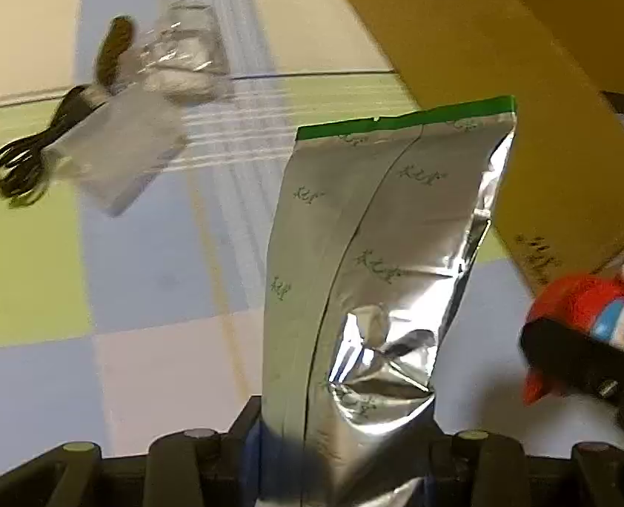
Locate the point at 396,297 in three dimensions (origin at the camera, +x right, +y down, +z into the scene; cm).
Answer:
(1.7, 0.9, 11.3)

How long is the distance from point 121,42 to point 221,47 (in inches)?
3.55

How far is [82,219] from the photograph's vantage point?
0.966ft

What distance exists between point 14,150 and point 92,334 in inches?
4.71

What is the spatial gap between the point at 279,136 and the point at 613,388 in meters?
0.264

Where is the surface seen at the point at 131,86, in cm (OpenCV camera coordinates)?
(-11.0, -10.2, 31.6)

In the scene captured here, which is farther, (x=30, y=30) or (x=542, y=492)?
(x=30, y=30)

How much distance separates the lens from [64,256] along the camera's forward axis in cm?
28.1

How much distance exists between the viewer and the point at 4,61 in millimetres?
339

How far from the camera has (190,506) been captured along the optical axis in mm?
75

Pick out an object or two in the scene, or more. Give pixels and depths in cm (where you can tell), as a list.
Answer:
- clear plastic bag [124, 147]
- black cable [35, 155]
- figurine [605, 310]: 16.9 cm
- silver foil pouch [390, 251]: 11.6 cm
- clear container [183, 51]

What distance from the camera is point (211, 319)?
282 mm

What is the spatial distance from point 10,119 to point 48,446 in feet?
0.690

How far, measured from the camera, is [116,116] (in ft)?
1.021

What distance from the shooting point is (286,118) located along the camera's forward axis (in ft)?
1.198

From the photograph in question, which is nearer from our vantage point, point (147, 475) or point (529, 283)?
point (147, 475)

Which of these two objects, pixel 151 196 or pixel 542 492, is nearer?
pixel 542 492

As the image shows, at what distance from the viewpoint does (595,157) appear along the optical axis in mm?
257
